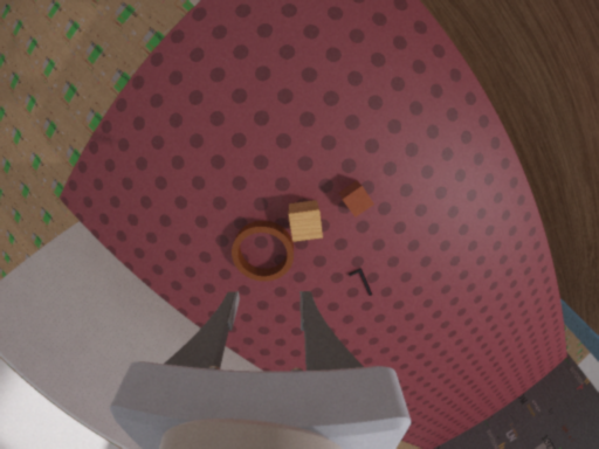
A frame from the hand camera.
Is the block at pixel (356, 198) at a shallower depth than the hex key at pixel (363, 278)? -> yep
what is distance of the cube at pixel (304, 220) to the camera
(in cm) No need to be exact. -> Close to 40 cm.
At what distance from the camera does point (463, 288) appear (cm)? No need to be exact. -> It's about 51 cm away.
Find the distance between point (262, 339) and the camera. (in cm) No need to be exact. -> The camera is 54 cm from point (262, 339).
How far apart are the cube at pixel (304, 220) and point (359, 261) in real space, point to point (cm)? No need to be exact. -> Estimated: 14 cm.
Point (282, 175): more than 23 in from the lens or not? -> nope
